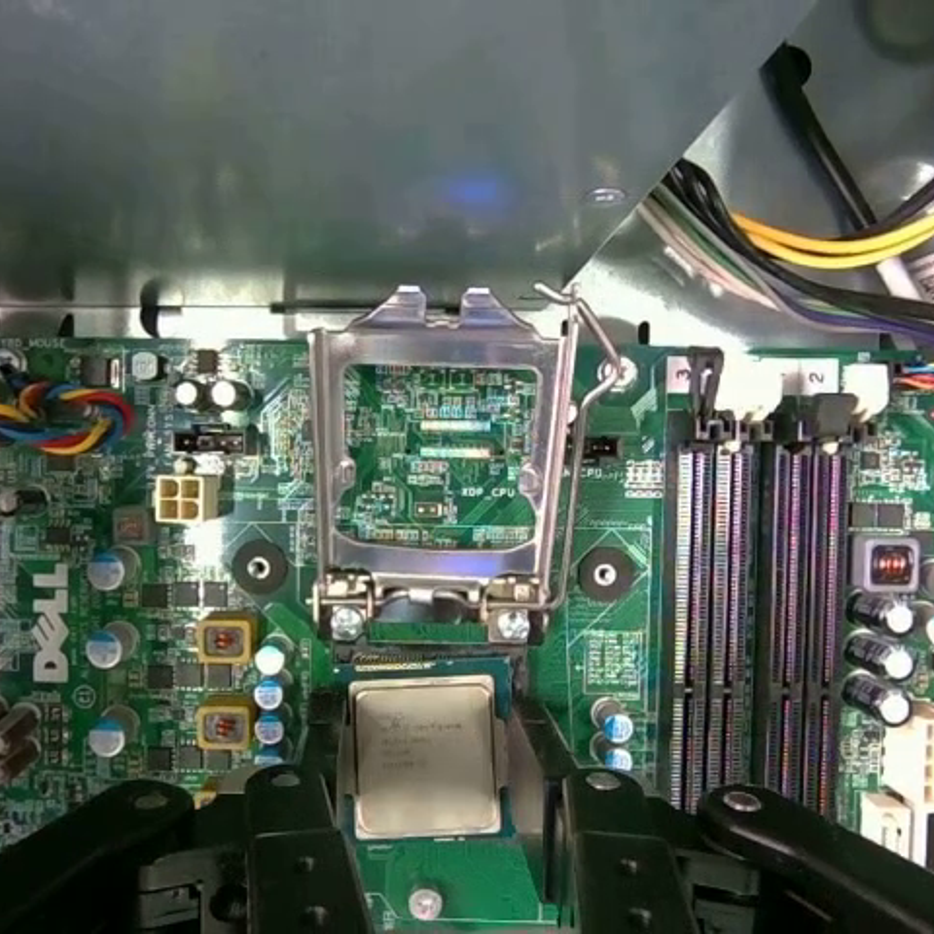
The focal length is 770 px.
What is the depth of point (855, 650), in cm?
16.4
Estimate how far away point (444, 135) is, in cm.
8.1
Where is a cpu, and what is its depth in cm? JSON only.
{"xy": [425, 757], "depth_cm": 16.2}
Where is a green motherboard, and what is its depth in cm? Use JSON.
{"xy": [71, 586], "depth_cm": 17.0}
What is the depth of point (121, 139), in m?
0.083
